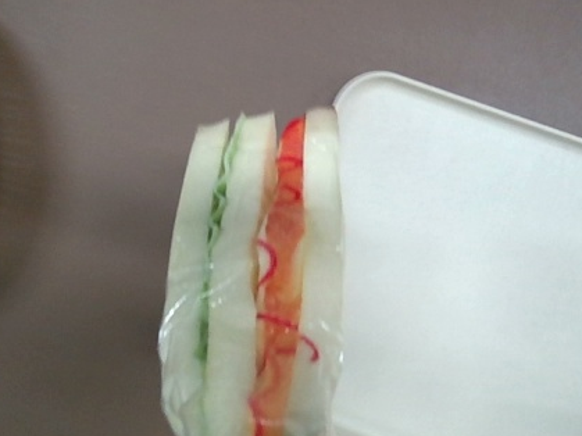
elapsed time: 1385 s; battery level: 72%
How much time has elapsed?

The elapsed time is 1385 s.

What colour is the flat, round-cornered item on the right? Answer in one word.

White

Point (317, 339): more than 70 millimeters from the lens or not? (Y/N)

Y

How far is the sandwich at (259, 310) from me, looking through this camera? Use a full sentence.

The sandwich at (259, 310) appears at a camera distance of 142 millimeters.

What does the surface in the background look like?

A plain, greyish-brown surface.

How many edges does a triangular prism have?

A triangular prism has nine edges.

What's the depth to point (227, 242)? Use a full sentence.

From the viewpoint of this photo, point (227, 242) is 153 millimeters away.

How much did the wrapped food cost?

Can't tell from the photo.

